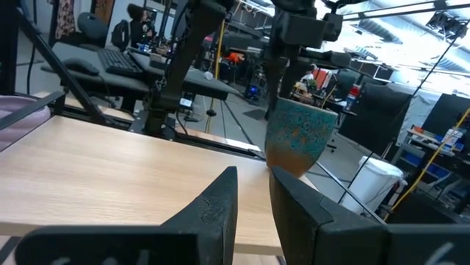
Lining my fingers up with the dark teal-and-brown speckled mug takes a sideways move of 3.3 inches to the right.
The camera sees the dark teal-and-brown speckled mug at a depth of 13.6 inches.
